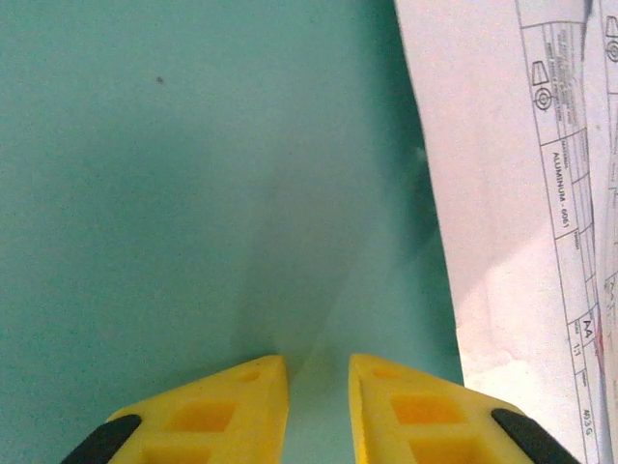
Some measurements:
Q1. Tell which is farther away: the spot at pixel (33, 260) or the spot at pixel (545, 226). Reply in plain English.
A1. Out of the spot at pixel (33, 260) and the spot at pixel (545, 226), the one further from the camera is the spot at pixel (545, 226).

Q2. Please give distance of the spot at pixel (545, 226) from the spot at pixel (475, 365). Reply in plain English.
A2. The 3D distance between the spot at pixel (545, 226) and the spot at pixel (475, 365) comes to 0.043m.

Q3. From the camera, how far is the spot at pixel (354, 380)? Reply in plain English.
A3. From where the picture was taken, the spot at pixel (354, 380) is about 0.084m away.

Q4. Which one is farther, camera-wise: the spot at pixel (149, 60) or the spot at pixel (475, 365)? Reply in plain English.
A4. Between the spot at pixel (149, 60) and the spot at pixel (475, 365), the greater distance from the camera belongs to the spot at pixel (475, 365).

